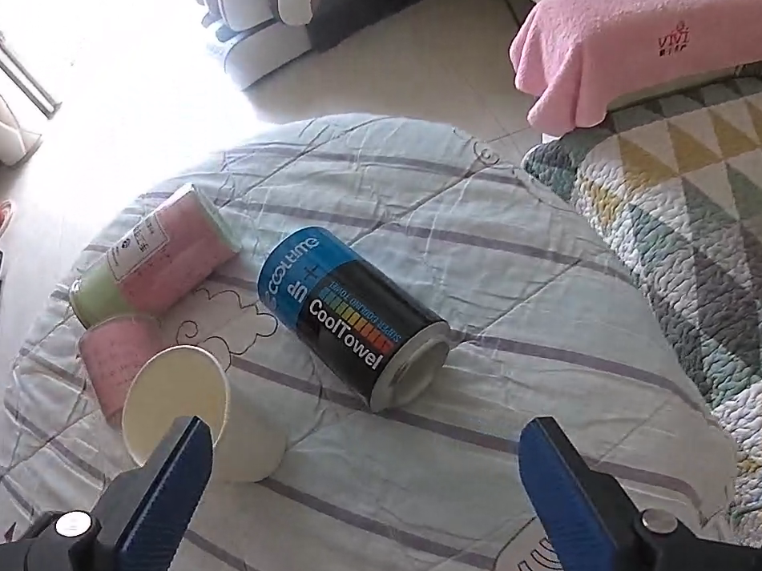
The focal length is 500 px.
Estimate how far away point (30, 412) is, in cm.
38.2
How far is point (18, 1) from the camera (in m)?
1.93
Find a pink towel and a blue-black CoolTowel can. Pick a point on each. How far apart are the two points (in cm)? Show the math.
Pink towel: at (587, 46), depth ~ 62.5 cm
Blue-black CoolTowel can: at (378, 339), depth ~ 25.8 cm
Offset in the image plane ~ 52.3 cm
Depth offset = 62.5 - 25.8 = 36.7 cm
Straight-line distance = sqrt(offset in the image plane**2 + depth offset**2) = sqrt(52.3**2 + 36.7**2) = 63.9 cm
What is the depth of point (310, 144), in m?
0.42
